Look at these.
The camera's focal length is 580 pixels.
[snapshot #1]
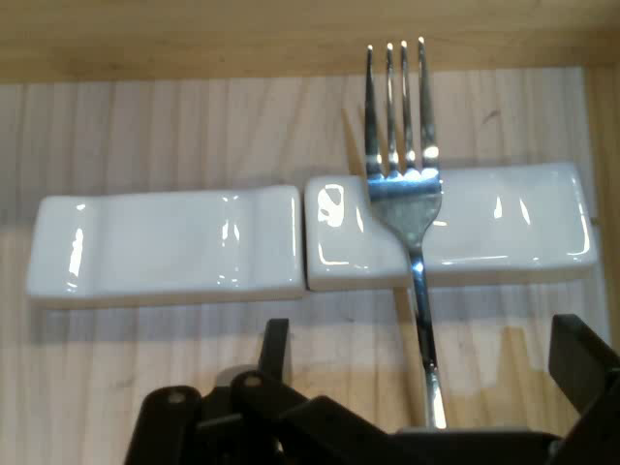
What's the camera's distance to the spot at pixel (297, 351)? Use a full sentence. The spot at pixel (297, 351) has a depth from the camera of 23.2 centimeters.
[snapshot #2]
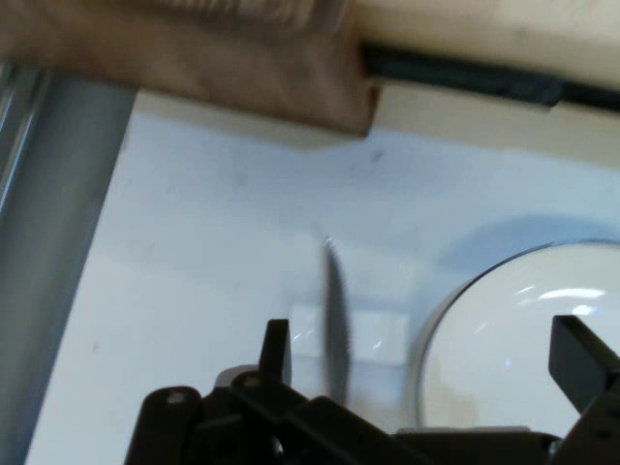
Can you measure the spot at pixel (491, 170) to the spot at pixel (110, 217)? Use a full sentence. A straight line from the spot at pixel (491, 170) to the spot at pixel (110, 217) would be 25.9 centimeters long.
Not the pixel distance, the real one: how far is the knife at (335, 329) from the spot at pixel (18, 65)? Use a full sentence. The straight-line distance between the knife at (335, 329) and the spot at pixel (18, 65) is 32.2 centimeters.
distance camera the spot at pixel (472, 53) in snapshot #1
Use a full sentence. Along the camera's viewing axis, the spot at pixel (472, 53) in snapshot #1 is 24.1 centimeters out.
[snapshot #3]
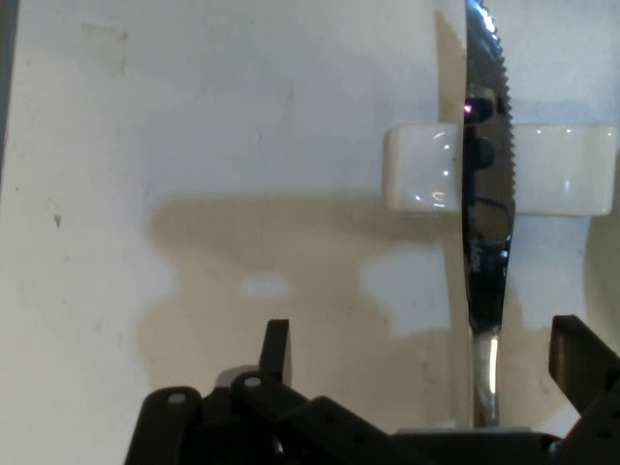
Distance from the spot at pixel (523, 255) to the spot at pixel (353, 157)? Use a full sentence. In the real scene, the spot at pixel (353, 157) and the spot at pixel (523, 255) are separated by 7.4 centimeters, point to point.
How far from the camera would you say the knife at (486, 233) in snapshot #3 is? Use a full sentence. The camera sees the knife at (486, 233) in snapshot #3 at a depth of 20.5 centimeters.
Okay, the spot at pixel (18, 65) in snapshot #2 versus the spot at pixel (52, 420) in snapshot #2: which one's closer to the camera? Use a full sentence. Between the spot at pixel (18, 65) in snapshot #2 and the spot at pixel (52, 420) in snapshot #2, the one closer to the camera is the spot at pixel (52, 420) in snapshot #2.
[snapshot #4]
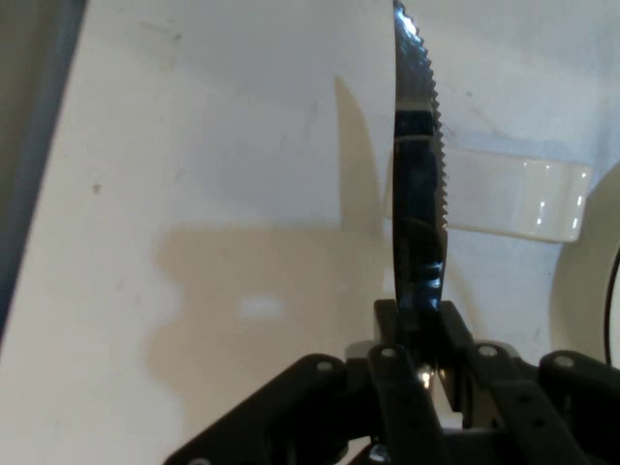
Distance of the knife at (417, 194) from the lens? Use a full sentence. The knife at (417, 194) sits 16.8 centimeters from the camera.
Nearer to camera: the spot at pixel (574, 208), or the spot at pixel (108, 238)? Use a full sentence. Of the two, the spot at pixel (574, 208) and the spot at pixel (108, 238), the one nearest the camera is the spot at pixel (574, 208).
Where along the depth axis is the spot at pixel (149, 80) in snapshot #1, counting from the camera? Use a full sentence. The spot at pixel (149, 80) in snapshot #1 has a depth from the camera of 26.0 centimeters.
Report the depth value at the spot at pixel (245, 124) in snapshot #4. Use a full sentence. The distance between the lens and the spot at pixel (245, 124) in snapshot #4 is 26.1 centimeters.
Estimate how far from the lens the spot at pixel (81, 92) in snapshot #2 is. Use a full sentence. Seen from the camera, the spot at pixel (81, 92) in snapshot #2 lies at a depth of 44.9 centimeters.
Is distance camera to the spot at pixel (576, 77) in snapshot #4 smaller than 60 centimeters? yep
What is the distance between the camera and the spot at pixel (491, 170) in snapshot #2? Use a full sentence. The depth of the spot at pixel (491, 170) in snapshot #2 is 37.1 centimeters.
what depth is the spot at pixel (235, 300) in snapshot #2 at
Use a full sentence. From the lens, the spot at pixel (235, 300) in snapshot #2 is about 38.5 centimeters away.
